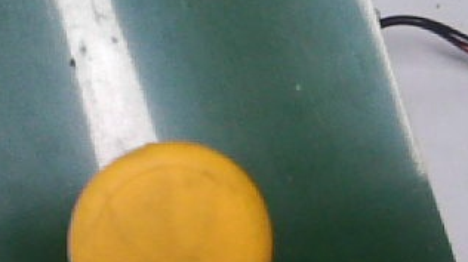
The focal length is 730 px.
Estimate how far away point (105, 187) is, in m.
0.139
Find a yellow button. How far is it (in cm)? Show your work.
Location: (168, 233)
Edge pixels: (68, 244), (271, 244)
Span in the image = 271 − 68 = 203 px
True span ≈ 3.9 cm
Distance from the camera = focal length × true span ÷ span in the image = 730 × 3.9 ÷ 203 = 14.0 cm
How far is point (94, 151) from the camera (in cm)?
20.8
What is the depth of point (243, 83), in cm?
21.1
